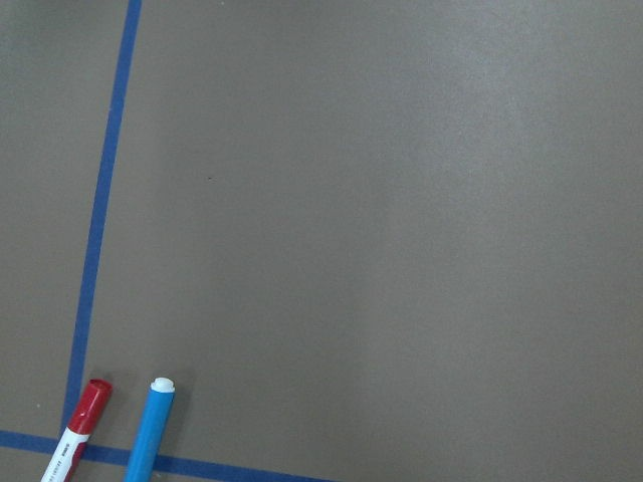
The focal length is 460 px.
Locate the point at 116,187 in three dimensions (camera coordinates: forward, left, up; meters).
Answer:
(0.319, 0.142, 0.036)

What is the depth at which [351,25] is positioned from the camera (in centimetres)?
31.9

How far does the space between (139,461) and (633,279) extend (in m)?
0.323

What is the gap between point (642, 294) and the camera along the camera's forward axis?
28.1 cm

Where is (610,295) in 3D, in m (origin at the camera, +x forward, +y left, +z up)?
(0.283, -0.177, -0.035)

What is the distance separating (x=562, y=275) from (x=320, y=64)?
209 millimetres

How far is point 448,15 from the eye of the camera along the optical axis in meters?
0.314

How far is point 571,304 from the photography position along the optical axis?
0.933ft

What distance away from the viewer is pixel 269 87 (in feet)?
1.046

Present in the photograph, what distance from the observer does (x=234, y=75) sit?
322 mm

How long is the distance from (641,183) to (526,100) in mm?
88

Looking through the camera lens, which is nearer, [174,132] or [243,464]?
[243,464]

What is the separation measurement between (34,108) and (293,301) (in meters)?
0.234

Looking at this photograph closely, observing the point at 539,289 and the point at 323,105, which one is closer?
the point at 539,289

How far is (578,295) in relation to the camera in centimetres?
28.5

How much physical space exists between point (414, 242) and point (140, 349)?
0.630 feet

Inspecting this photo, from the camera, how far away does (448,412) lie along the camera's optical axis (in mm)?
282

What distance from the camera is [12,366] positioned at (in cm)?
31.0

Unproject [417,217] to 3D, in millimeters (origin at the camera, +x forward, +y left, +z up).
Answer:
(299, -62, 14)

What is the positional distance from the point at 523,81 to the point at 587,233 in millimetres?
106
